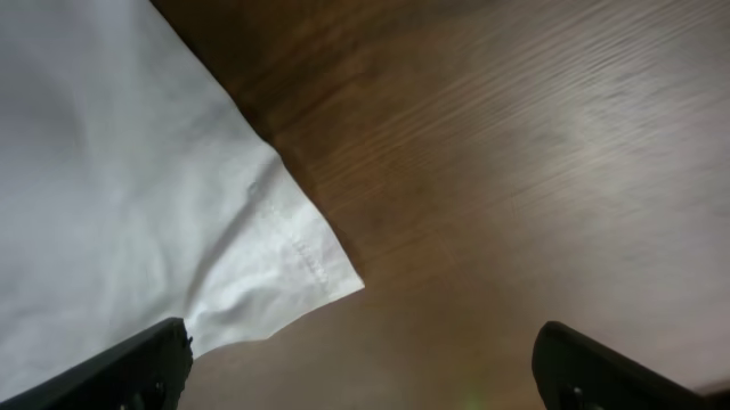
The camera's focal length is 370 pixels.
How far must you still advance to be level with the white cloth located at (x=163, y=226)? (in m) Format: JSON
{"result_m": 0.070}
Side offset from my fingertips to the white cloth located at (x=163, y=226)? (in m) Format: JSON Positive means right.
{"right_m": -0.087}
